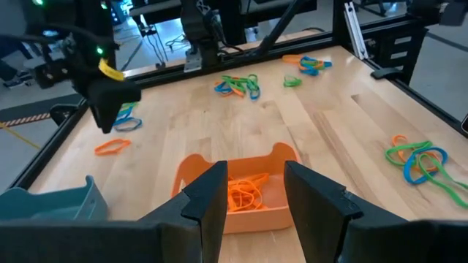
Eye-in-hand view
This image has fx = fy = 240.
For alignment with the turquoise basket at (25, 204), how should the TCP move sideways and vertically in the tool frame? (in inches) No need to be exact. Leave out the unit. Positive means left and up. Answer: 13, -7
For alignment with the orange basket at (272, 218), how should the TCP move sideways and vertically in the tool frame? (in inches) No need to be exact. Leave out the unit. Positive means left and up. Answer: -1, -5
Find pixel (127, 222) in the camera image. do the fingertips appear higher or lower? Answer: higher
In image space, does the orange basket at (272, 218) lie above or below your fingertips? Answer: below
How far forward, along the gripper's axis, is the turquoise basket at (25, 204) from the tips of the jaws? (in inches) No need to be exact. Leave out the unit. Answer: 8
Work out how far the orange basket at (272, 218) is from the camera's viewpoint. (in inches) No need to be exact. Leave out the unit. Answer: 10
